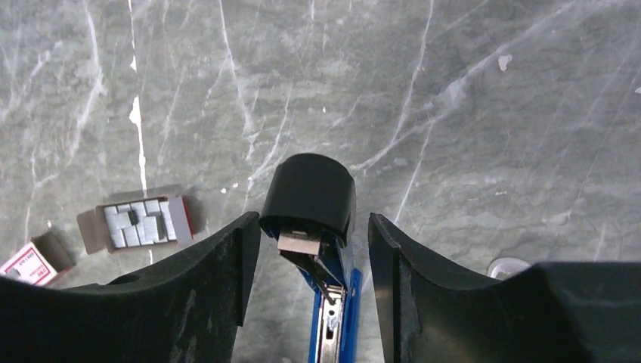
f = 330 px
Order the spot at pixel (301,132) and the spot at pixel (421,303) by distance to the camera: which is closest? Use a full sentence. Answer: The spot at pixel (301,132) and the spot at pixel (421,303) differ in depth, and the closer of them is the spot at pixel (421,303).
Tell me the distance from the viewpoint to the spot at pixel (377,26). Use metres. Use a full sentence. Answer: The spot at pixel (377,26) has a depth from the camera of 0.210 meters.
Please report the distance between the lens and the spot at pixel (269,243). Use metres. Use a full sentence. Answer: From the viewpoint of this photo, the spot at pixel (269,243) is 0.250 meters away.
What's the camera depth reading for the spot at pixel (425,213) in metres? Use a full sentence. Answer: The distance between the lens and the spot at pixel (425,213) is 0.224 meters.
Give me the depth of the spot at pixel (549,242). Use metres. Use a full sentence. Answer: The distance from the camera to the spot at pixel (549,242) is 0.211 meters.
